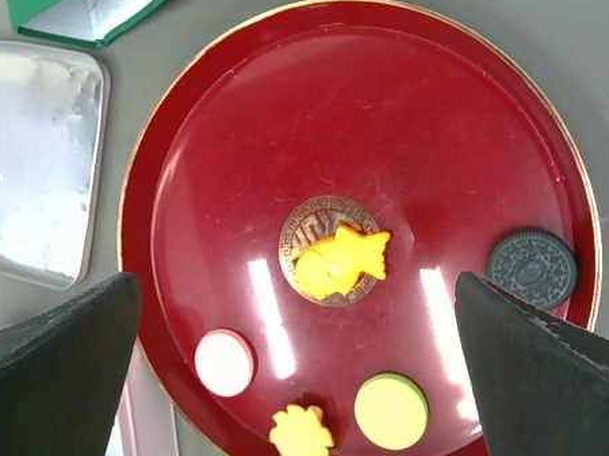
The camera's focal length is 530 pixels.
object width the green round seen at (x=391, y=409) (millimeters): 45
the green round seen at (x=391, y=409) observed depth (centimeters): 31.7
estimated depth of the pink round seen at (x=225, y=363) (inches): 14.3
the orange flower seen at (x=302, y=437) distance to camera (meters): 0.334
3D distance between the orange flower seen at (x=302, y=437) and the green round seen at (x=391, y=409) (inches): 2.4
